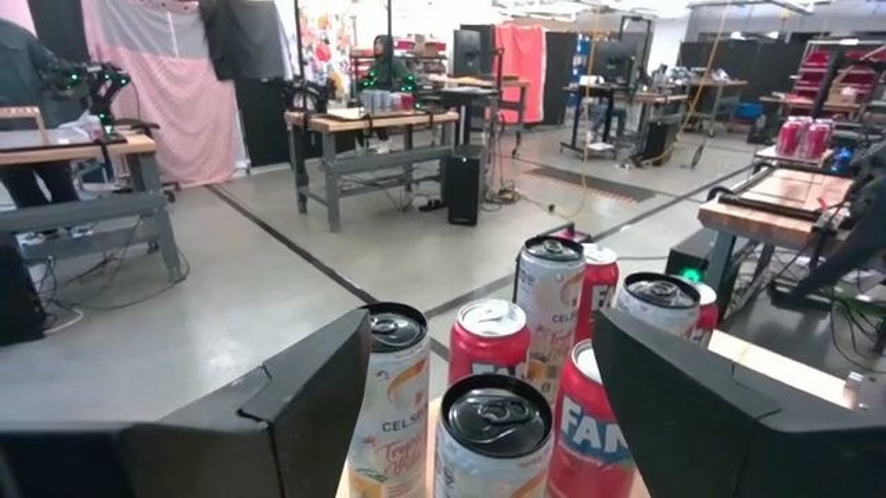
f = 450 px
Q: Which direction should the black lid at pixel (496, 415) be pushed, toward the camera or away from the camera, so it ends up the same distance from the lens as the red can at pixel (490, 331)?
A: Away from the camera
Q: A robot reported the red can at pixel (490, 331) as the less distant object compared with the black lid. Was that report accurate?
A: No
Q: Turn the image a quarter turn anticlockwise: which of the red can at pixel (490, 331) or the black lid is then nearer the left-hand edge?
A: The red can
